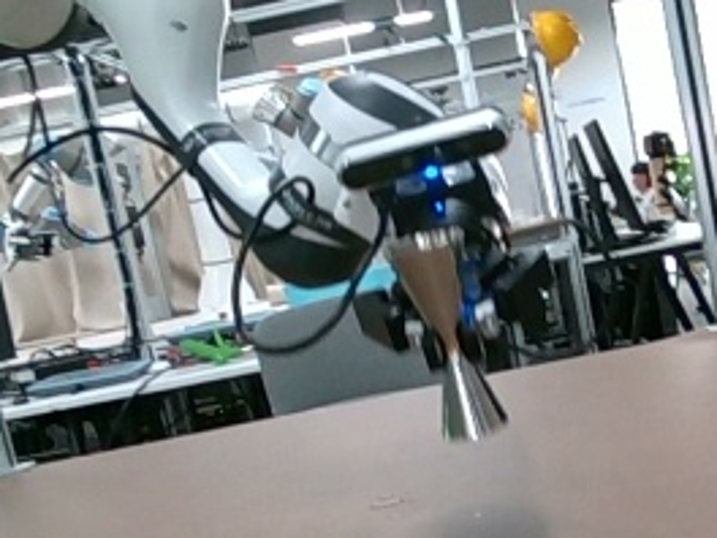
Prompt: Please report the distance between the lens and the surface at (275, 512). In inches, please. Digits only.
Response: 41.2

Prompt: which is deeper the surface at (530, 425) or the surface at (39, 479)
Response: surface at (39, 479)

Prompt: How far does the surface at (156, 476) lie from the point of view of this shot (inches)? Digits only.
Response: 54.5

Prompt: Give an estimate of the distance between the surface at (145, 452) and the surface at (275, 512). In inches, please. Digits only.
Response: 24.4

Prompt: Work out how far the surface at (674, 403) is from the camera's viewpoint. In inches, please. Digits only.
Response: 44.9

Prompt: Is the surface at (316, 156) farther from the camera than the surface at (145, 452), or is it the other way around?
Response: surface at (145, 452)

